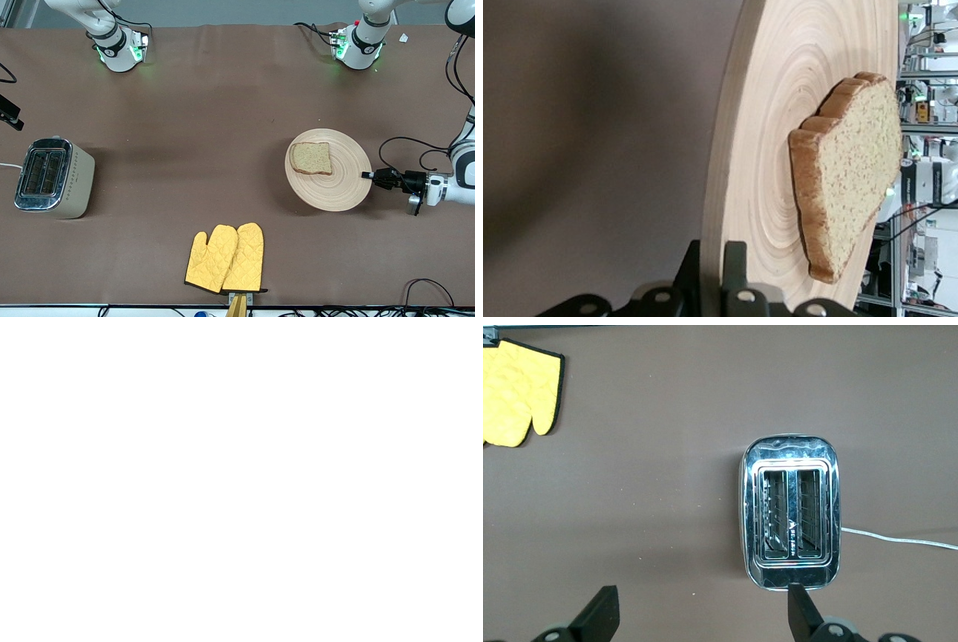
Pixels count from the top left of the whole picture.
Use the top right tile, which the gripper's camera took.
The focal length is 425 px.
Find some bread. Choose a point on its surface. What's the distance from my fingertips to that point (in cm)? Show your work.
Where the fingertips would meet: pixel (715, 281), depth ~ 16.4 cm
Bread: pixel (848, 166), depth ~ 26.6 cm
Forward = object depth - fingertip depth = 26.6 - 16.4 = 10.2 cm
Right of the fingertips ~ 7.7 cm
Down from the fingertips ~ -3.4 cm
Total distance = sqrt(forward**2 + right**2 + down**2) = sqrt(10.2**2 + 7.7**2 + (-3.4)**2) = 13.2 cm
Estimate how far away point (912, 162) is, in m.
1.126
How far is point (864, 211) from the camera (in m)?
0.296
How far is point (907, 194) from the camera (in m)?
1.125
